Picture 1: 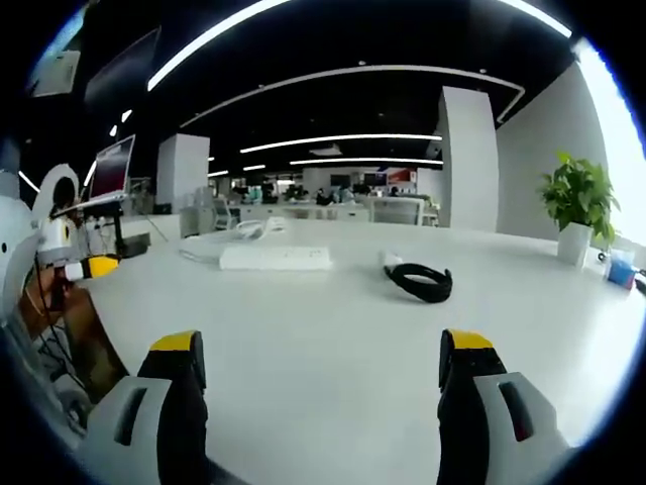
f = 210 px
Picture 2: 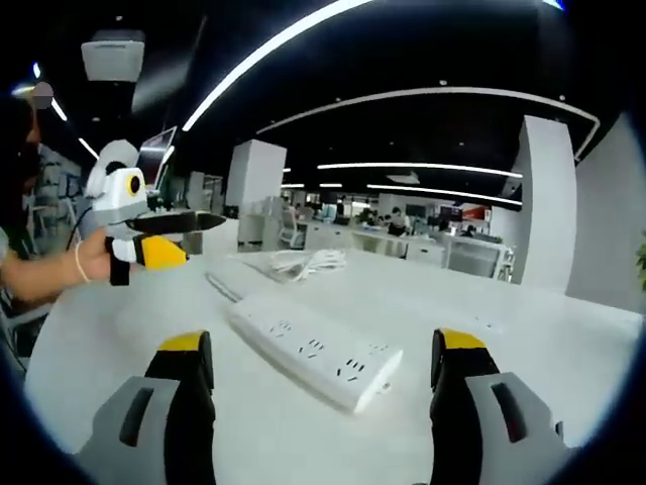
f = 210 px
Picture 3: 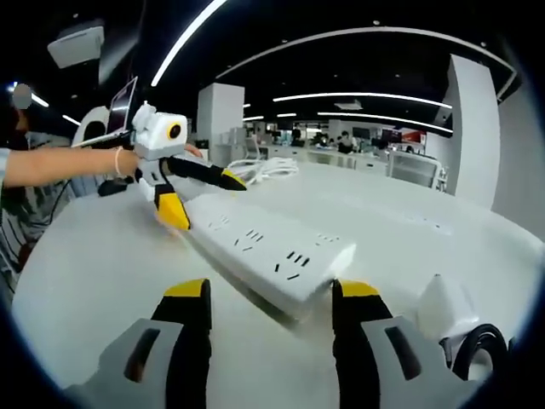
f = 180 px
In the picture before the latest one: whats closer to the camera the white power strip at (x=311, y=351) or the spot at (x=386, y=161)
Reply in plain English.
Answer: Between the white power strip at (x=311, y=351) and the spot at (x=386, y=161), the one closer to the camera is the white power strip at (x=311, y=351).
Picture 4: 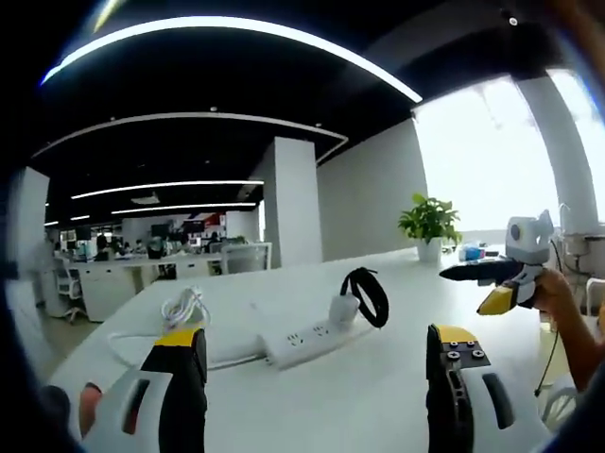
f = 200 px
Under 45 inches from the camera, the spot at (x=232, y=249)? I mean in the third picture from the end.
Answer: nope
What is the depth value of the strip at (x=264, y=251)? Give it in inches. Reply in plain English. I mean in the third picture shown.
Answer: The range from the camera to the strip at (x=264, y=251) is 5.2 inches.
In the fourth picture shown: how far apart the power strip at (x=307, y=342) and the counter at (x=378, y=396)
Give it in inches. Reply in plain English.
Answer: Straight-line distance, the power strip at (x=307, y=342) to the counter at (x=378, y=396): 5.1 inches.
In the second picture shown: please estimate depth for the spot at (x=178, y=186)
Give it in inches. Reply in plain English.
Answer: Relative to the camera, the spot at (x=178, y=186) sits at a depth of 177.5 inches.
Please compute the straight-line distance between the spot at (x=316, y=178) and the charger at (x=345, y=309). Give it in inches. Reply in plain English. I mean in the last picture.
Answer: The distance of the spot at (x=316, y=178) from the charger at (x=345, y=309) is about 120.5 inches.
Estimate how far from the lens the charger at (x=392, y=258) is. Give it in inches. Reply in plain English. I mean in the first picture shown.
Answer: The camera sees the charger at (x=392, y=258) at a depth of 13.1 inches.
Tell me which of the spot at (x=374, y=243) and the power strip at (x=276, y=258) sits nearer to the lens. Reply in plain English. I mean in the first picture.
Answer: In the depth comparison of the spot at (x=374, y=243) and the power strip at (x=276, y=258), the closer one is the power strip at (x=276, y=258).
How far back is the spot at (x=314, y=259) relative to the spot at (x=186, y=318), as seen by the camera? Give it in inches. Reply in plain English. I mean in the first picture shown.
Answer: Along the viewing axis, the spot at (x=314, y=259) lies beyond the spot at (x=186, y=318) by 6.6 inches.
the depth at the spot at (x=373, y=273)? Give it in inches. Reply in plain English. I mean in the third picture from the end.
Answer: Relative to the camera, the spot at (x=373, y=273) sits at a depth of 24.7 inches.
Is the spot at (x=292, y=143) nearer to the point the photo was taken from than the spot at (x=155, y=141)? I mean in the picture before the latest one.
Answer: nope
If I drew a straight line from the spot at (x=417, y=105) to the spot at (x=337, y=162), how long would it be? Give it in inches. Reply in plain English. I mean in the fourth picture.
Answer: A string stretched from the spot at (x=417, y=105) to the spot at (x=337, y=162) would measure 77.5 inches.
